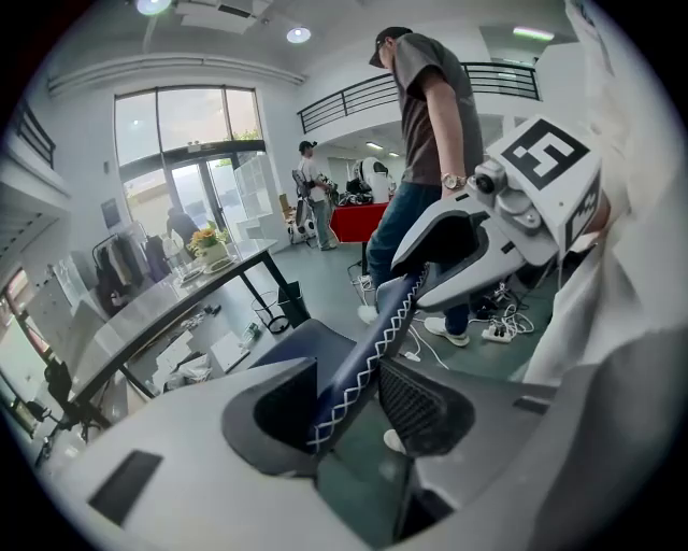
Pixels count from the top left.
Query: Find the depth of the point at column 344, row 320. Answer in a sentence.
Result: The depth is 1.28 metres.
Query: The point at column 395, row 143 to the point at column 284, row 194, how far? Answer in a sentence.
Result: They're about 4.54 metres apart.
Query: Guess how far the point at column 301, row 280 is from the lens. Answer in a sentence.
Result: It's 1.99 metres away.
Query: Which sits in front relative to the camera, the point at column 343, row 207 or the point at column 246, row 209? Tell me briefly.
Result: Looks like the point at column 343, row 207.
Query: Between the point at column 246, row 209 and the point at column 301, row 280, how far is it? Tell me briefly.
Result: Close to 2.74 metres.
